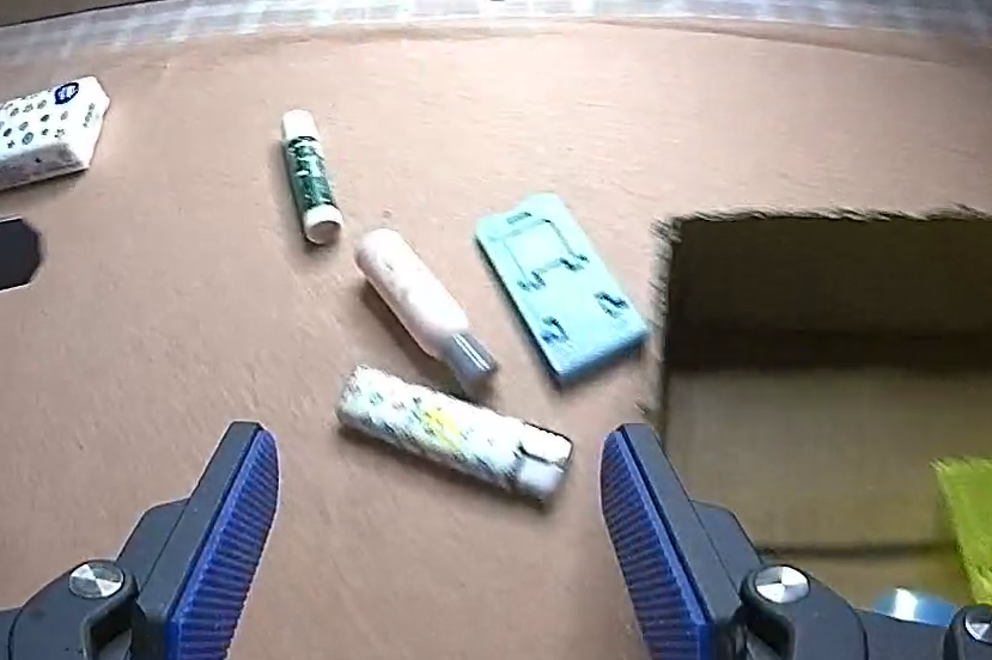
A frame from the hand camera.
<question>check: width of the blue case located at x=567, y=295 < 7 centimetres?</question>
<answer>yes</answer>
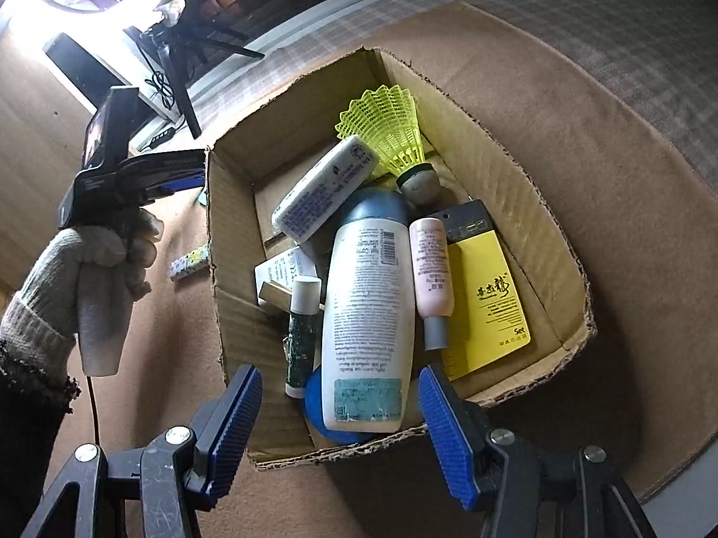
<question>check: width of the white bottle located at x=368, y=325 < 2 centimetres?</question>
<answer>no</answer>
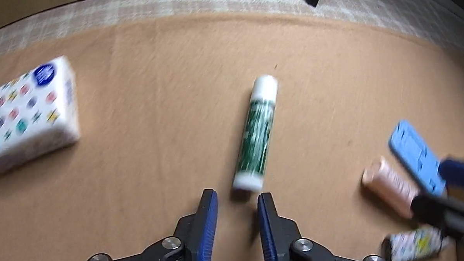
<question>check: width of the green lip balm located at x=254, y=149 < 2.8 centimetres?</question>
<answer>yes</answer>
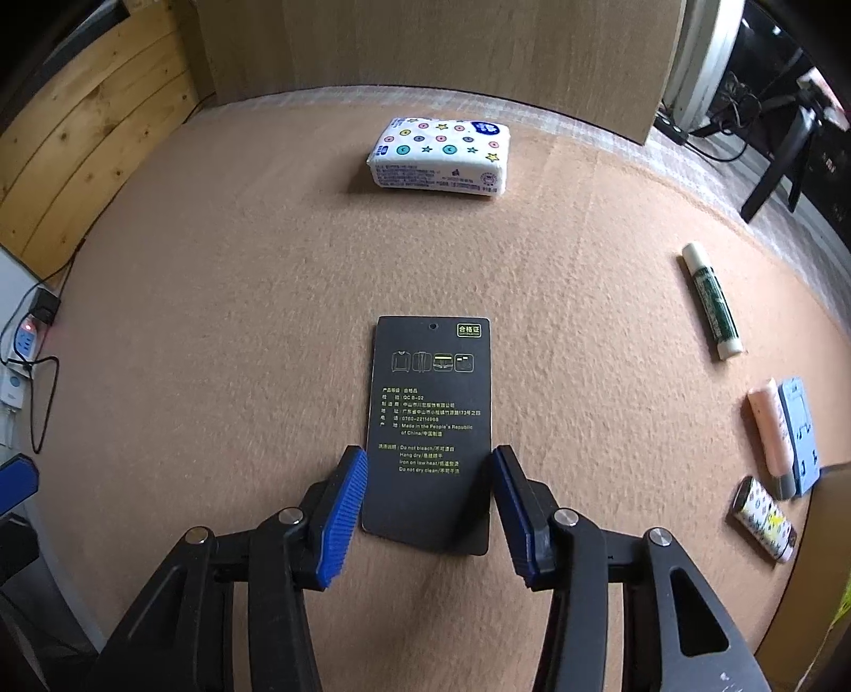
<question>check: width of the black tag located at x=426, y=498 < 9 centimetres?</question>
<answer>yes</answer>
